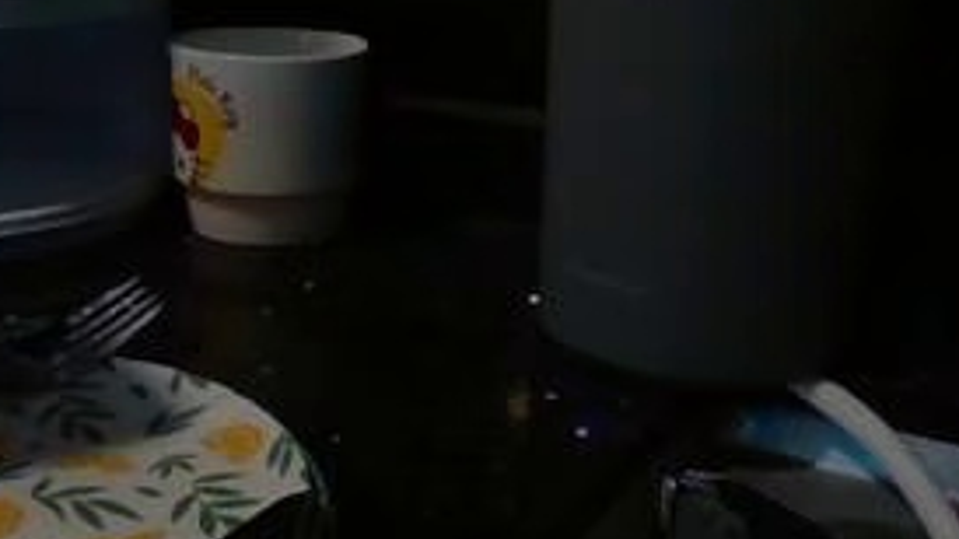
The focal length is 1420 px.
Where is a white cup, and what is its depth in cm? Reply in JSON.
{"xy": [267, 96], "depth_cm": 57.0}
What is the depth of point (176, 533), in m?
0.332
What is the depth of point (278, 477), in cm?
35.1
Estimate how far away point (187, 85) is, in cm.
57.8
